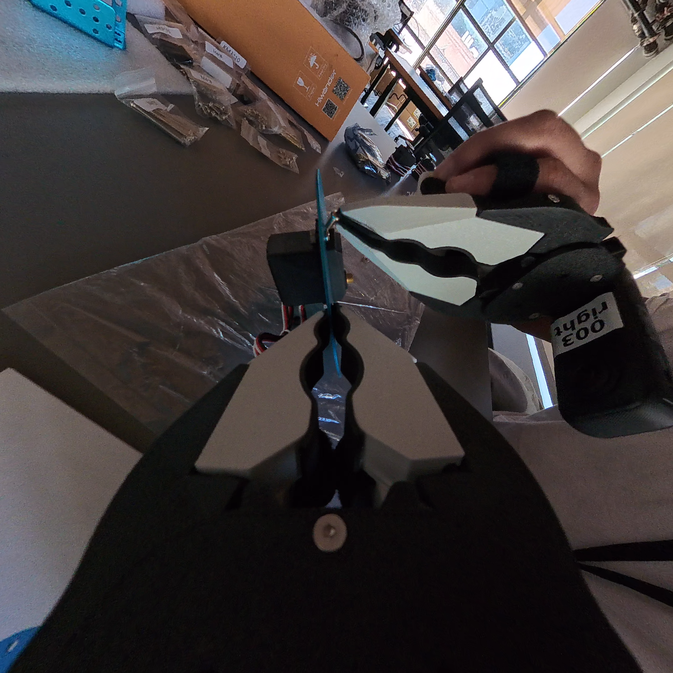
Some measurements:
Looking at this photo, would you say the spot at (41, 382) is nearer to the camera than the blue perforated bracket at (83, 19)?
Yes.

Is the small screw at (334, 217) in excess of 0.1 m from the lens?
Yes.

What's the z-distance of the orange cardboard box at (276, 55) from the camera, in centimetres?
33.6 cm, roughly.

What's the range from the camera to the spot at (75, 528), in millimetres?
Close to 97 mm.

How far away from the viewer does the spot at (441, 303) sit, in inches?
Roughly 7.4 in from the viewpoint.

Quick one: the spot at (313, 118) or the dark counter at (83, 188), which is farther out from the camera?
That's the spot at (313, 118).

